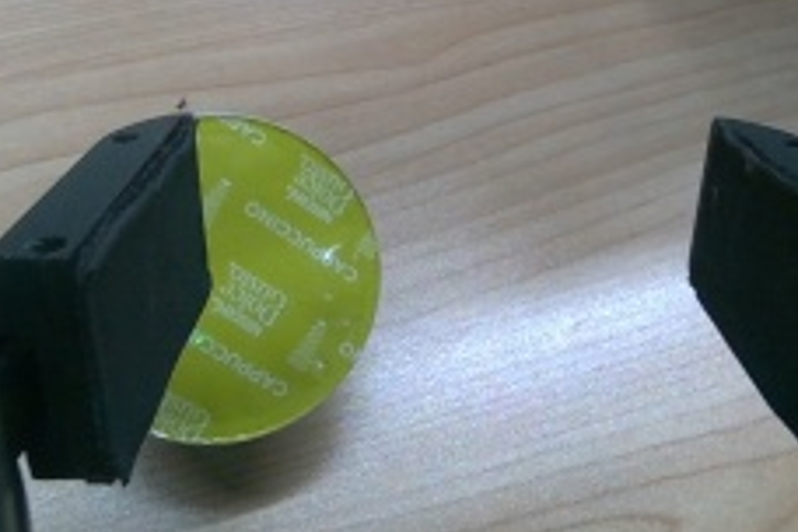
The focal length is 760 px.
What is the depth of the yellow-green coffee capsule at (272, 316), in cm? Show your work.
Physical size ≈ 5.0 cm
Opposite edges: (254, 440), (298, 139)
Apparent size = √((298 - 254)² + (440 - 139)²) = 304 px
Distance = focal length · physical size / apparent size = 760 · 5.0 / 304 = 12.5 cm
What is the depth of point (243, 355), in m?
0.12
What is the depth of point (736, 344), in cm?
9.5
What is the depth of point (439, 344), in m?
0.16
